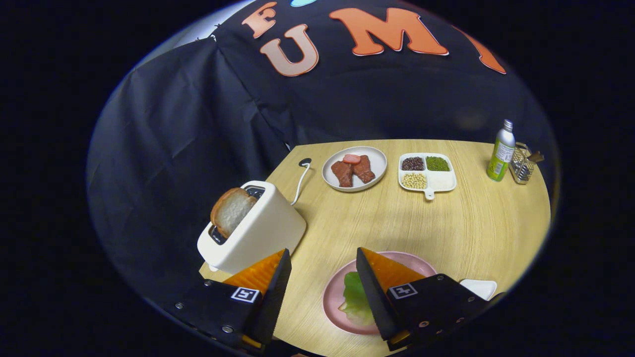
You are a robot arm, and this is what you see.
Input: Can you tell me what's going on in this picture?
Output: A two-jawed gripper hovers over a wooden table set with a toaster holding bread, a pink plate with something green on it, a plate of brown meat-like pieces, a divided dish and a green and silver bottle.
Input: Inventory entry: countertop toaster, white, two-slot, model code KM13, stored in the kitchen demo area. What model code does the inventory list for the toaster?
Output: KM13
Input: I want to know how far the tabletop at pixel (x=446, y=228) is from the camera. Roughly is fine. Don't use digits.
Output: Ten inches.
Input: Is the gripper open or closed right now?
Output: Open
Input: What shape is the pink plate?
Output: Round
